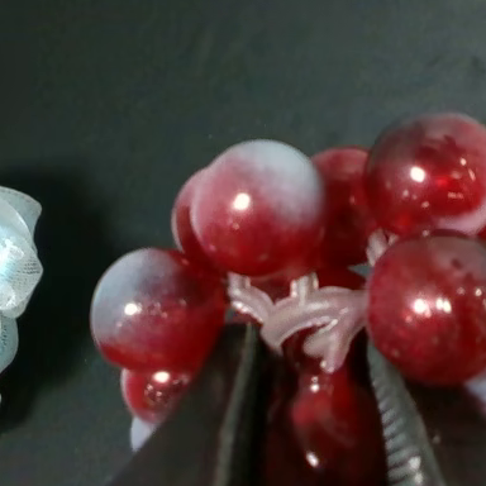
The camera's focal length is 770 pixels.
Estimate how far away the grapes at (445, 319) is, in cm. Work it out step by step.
True size ≈ 1.8 cm
Edge pixels: (445, 237), (445, 385)
Size in pixels = 385 - 237 = 148 px
Depth = focal length · true size / size in pixels = 770 · 1.8 / 148 = 9.4 cm
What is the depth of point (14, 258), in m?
0.33
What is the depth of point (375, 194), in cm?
10.7
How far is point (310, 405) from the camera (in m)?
0.10
